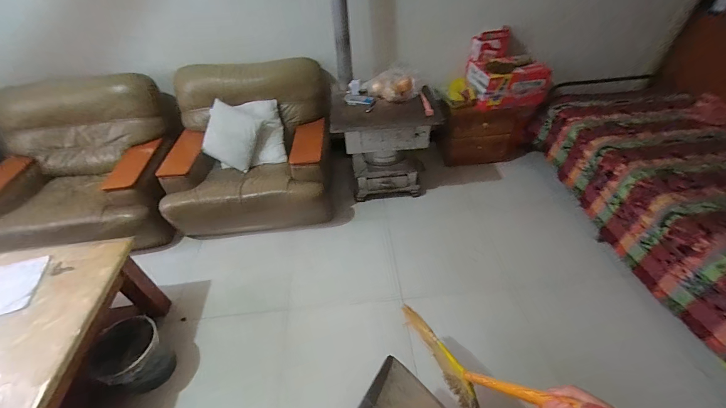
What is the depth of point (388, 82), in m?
1.712
